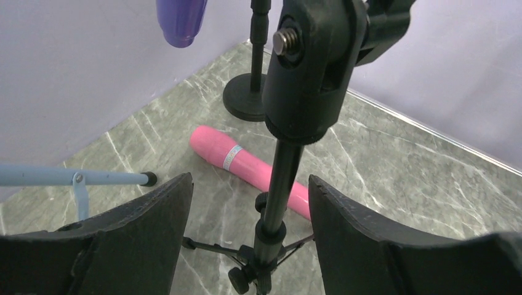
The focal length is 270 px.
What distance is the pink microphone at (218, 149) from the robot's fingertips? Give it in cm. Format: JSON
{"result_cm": 20.5}
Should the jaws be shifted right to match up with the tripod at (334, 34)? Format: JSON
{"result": true}
